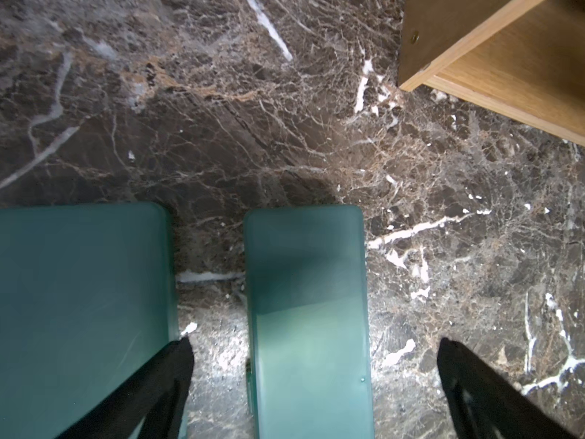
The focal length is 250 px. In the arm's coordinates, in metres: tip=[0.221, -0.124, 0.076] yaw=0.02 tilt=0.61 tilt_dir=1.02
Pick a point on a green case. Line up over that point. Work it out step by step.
Green case: pixel (309, 387)
Where the gripper would land: (295, 317)
Offset right in the image ≈ 0.007 m
Offset up in the image ≈ -0.035 m
Image right, in the arm's axes = (cos(yaw), sin(yaw)) = (cos(0.02), sin(0.02)) = (1.000, 0.020)
Image up, in the arm's axes = (-sin(yaw), cos(yaw)) = (-0.020, 1.000)
Move = offset right * image right + offset up * image up = 0.007 * (1.000, 0.020) + (-0.035) * (-0.020, 1.000) = (0.008, -0.035) m
Target = tip + move = (0.221, -0.124) + (0.008, -0.035) = (0.229, -0.159) m
Distance to move = sqrt(0.008^2 + (-0.035)^2) = 0.036 m
Lined up to begin with (within 0.02 m)? 0.036 >= 0.02, so no
